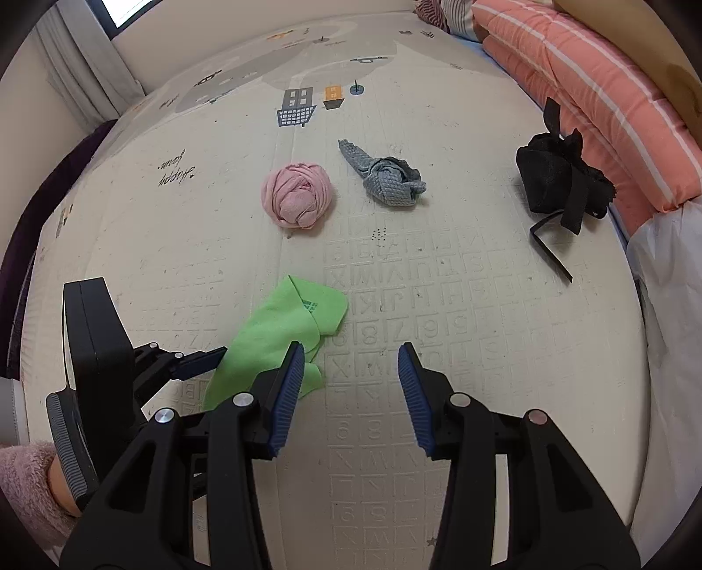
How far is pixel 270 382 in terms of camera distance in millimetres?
92

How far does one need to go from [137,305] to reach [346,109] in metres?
0.380

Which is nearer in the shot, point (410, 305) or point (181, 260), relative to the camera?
point (410, 305)

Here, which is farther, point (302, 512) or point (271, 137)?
point (271, 137)

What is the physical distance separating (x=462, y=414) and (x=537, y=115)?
433mm

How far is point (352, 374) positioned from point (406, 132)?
0.273m

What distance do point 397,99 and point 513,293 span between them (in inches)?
11.85

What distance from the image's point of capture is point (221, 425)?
2.56 inches

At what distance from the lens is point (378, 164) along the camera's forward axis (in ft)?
0.762

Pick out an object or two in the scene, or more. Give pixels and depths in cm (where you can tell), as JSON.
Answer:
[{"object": "curtain", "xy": [88, 75]}, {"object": "pink balled cloth", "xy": [299, 200], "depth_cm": 22.5}, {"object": "grey knotted cloth", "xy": [386, 178], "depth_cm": 22.5}, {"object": "black crumpled bag", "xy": [557, 180], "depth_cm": 17.0}, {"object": "white bag", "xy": [676, 307]}]

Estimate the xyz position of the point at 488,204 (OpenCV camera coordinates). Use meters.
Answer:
(0.134, -0.077, 0.234)

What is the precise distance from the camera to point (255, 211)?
27.5cm

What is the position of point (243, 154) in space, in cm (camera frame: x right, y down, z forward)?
(-14.5, -17.2, 31.4)

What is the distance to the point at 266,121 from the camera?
33.2 centimetres

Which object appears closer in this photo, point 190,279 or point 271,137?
point 190,279

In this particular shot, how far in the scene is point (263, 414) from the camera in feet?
0.248

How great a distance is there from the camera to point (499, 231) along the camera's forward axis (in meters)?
0.222

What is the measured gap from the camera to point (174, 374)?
0.169m
